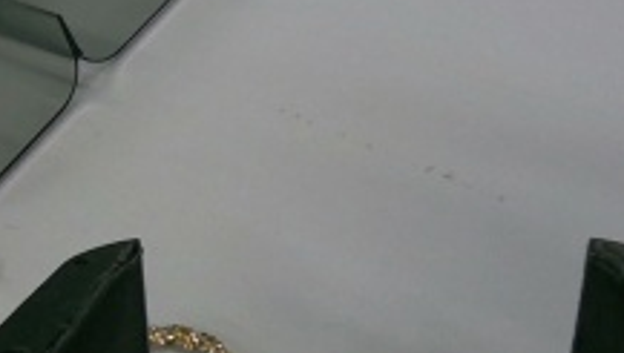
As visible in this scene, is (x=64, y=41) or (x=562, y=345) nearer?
(x=562, y=345)

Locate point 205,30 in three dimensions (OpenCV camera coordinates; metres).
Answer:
(-0.035, -0.048, 0.212)

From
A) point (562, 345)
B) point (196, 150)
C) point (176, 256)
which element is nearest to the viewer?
point (562, 345)

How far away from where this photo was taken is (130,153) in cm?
18.1

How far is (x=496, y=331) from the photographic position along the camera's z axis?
0.446 feet

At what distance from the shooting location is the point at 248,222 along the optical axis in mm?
161

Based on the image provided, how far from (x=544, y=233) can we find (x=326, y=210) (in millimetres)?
54

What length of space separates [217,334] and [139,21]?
0.118m

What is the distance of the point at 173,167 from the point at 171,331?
0.167ft

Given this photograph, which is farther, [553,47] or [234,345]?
[553,47]

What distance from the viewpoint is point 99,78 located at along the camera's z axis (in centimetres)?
20.2

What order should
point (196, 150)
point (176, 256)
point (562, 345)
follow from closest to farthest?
point (562, 345) → point (176, 256) → point (196, 150)

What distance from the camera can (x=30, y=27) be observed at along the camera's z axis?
0.177m

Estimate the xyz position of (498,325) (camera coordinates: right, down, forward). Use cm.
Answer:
(4.2, 3.3, 13.7)

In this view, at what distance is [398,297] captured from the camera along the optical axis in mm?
144

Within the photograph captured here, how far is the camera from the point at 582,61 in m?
0.186

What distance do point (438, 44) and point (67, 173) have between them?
4.60 inches

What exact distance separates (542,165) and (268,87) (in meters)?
0.082

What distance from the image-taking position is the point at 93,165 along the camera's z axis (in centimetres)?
17.9

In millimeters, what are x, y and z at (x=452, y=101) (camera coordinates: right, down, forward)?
(40, -21, 181)

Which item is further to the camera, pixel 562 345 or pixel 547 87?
pixel 547 87

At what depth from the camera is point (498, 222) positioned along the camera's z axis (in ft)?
0.505

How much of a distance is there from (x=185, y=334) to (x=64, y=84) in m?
0.096
